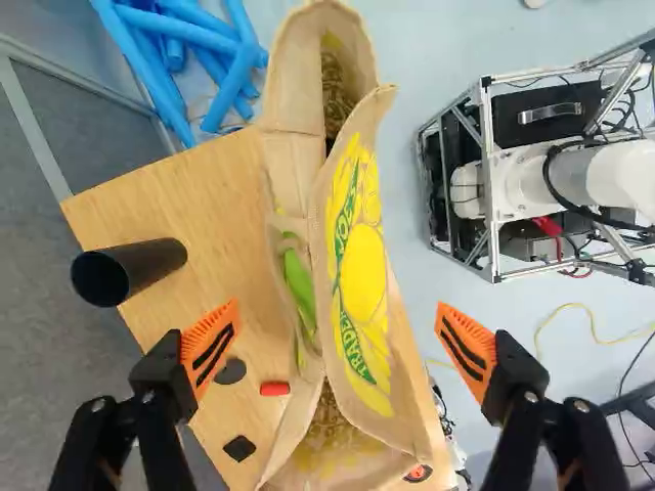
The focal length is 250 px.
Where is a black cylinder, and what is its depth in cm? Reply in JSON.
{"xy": [129, 269], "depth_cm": 35.3}
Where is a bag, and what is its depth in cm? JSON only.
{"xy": [363, 275], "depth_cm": 41.5}
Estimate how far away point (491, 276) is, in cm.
72.0
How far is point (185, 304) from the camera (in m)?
0.539
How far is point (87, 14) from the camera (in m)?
0.794
